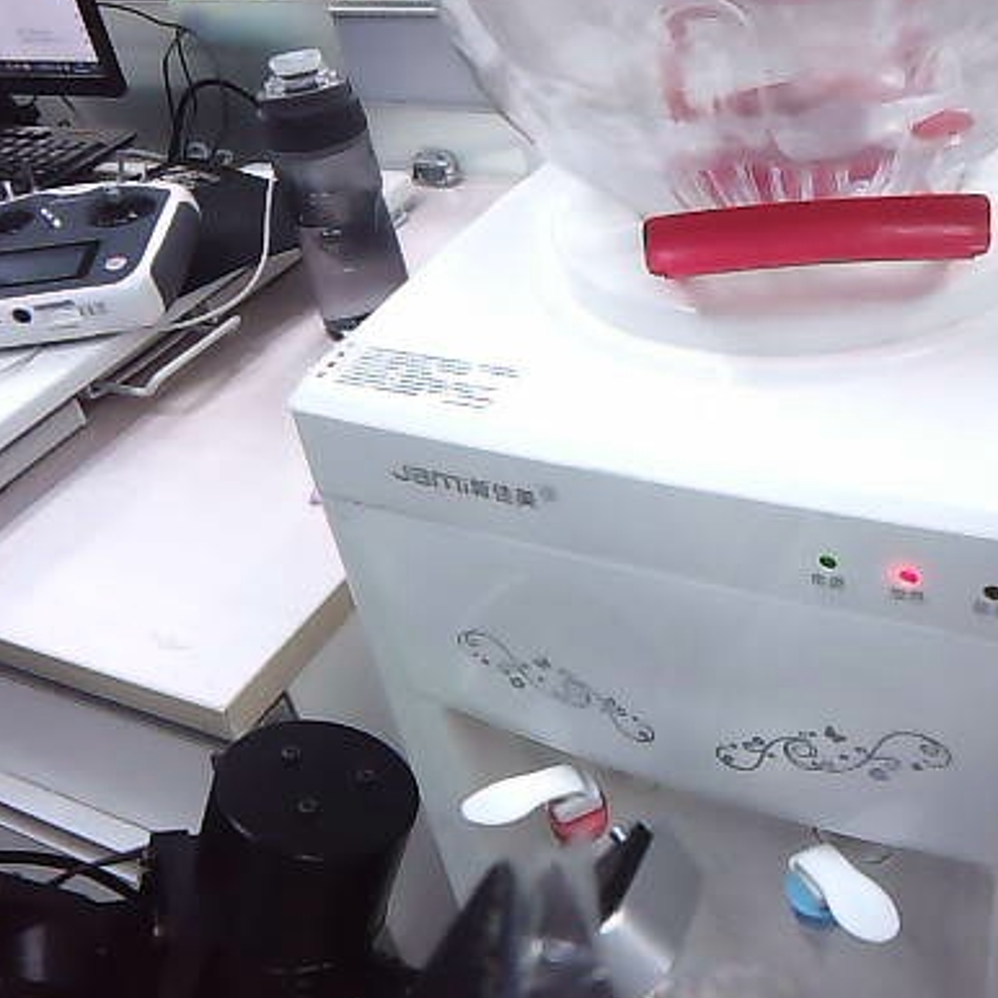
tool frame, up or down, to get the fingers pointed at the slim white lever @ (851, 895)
down

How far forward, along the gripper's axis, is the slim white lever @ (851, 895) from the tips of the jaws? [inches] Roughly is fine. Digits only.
8

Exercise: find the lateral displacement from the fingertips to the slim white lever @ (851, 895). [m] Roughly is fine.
0.08 right

